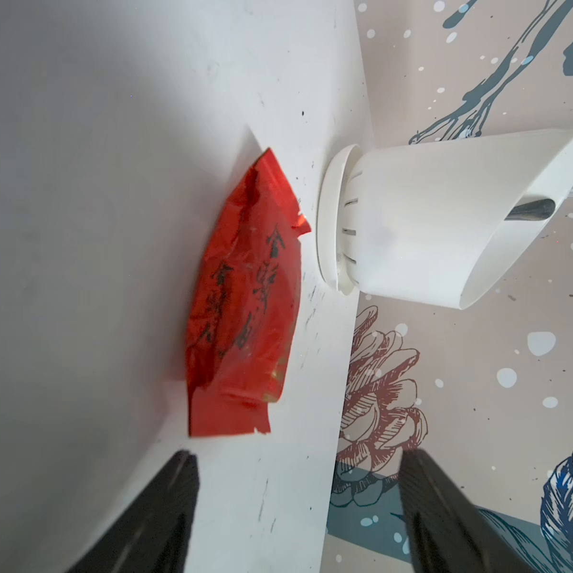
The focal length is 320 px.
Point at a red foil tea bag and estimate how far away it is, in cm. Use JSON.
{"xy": [247, 291], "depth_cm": 11.2}
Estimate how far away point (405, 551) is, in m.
0.411
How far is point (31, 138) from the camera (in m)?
0.064
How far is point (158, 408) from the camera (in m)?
0.105
